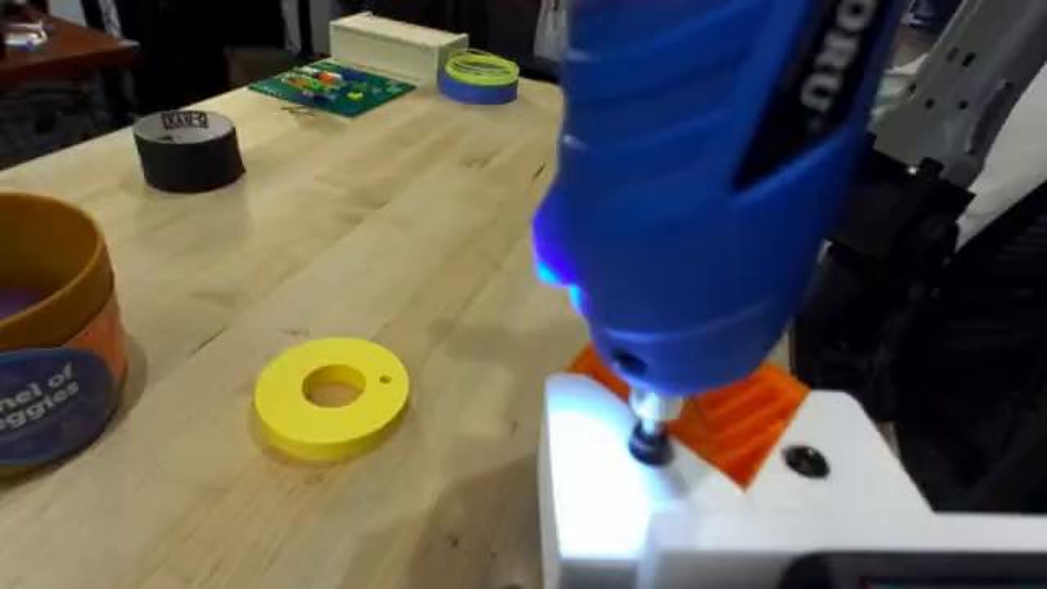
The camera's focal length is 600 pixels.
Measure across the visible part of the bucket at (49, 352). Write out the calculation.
Actual size ≈ 13.8 cm
Edge pixels: (62, 203), (62, 457)
Size in the image = 457 - 203 = 254 px
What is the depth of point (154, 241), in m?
0.484
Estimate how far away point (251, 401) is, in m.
0.362
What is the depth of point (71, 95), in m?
2.930
